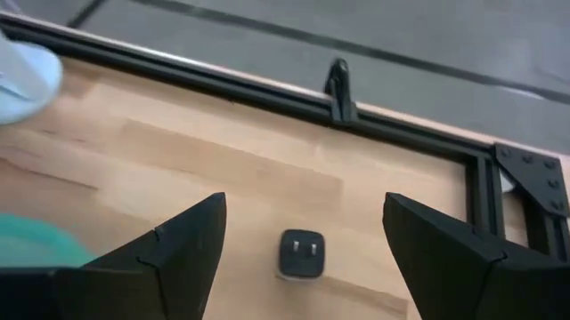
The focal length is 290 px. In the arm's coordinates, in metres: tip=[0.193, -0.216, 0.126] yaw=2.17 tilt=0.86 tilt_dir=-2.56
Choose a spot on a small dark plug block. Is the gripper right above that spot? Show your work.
Small dark plug block: pixel (302, 253)
Going straight down, the gripper lands at: (294, 255)
Gap right in the image ≈ 0.005 m
Gap up in the image ≈ 0.002 m
Image right, in the arm's axes = (cos(yaw), sin(yaw)) = (cos(2.17), sin(2.17)) = (-0.564, 0.826)
Image up, in the arm's axes = (-sin(yaw), cos(yaw)) = (-0.826, -0.564)
Move = gap right × image right + gap up × image up = 0.005 × (-0.564, 0.826) + 0.002 × (-0.826, -0.564) = (-0.004, 0.003) m
Target = tip + move = (0.193, -0.216) + (-0.004, 0.003) = (0.189, -0.213) m
Distance to move = √((-0.004)² + 0.003²) = 0.005 m
Lined up (within 0.02 m)? 0.005 < 0.02, so yes
